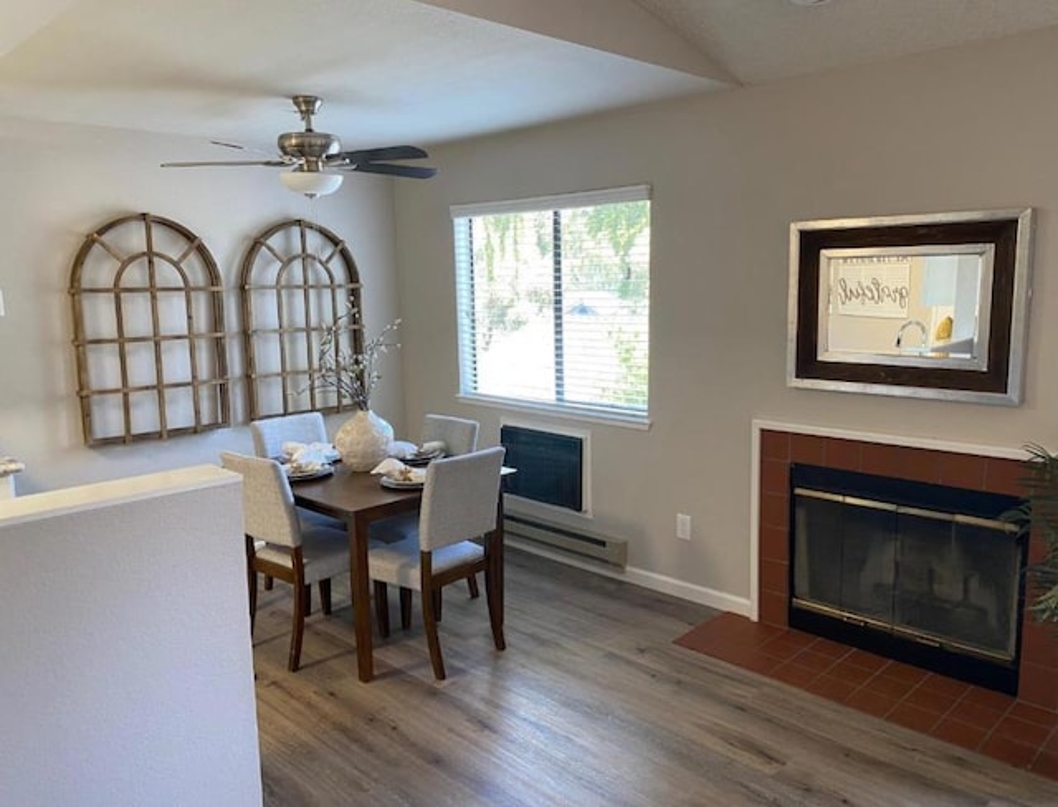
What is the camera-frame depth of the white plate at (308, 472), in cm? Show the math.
Edges: (284, 471), (334, 471)
Actual span across the line of sight ≈ 21.2 cm
Span in pixels = 334 − 284 = 50 px
Focal length ≈ 850 px
Distance from the camera = focal length × actual span ÷ span in pixels = 850 × 21.2 ÷ 50 = 360.4 cm
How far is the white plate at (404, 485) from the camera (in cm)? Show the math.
Edges: (379, 482), (424, 486)
Actual span across the line of sight ≈ 17.9 cm
Span in pixels = √((424 − 379)² + (486 − 482)²) = 45 px
Distance from the camera = focal length × actual span ÷ span in pixels = 850 × 17.9 ÷ 45 = 338.1 cm
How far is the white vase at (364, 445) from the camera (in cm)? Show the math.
Edges: (342, 462), (386, 421)
Actual span across the line of sight ≈ 26.8 cm
Span in pixels = √((386 − 342)² + (462 − 421)²) = 60 px
Distance from the camera = focal length × actual span ÷ span in pixels = 850 × 26.8 ÷ 60 = 379.7 cm
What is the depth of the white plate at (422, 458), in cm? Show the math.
Edges: (405, 465), (444, 447)
Actual span across the line of sight ≈ 19.0 cm
Span in pixels = √((444 − 405)² + (465 − 447)²) = 43 px
Distance from the camera = focal length × actual span ÷ span in pixels = 850 × 19.0 ÷ 43 = 375.6 cm
